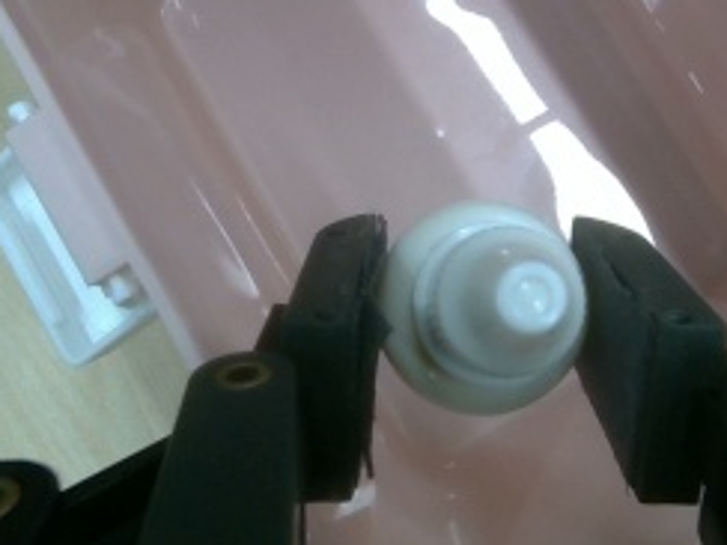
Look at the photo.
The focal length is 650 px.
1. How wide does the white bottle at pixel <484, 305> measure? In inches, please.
1.1 in
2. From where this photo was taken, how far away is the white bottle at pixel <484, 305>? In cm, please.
8.1 cm
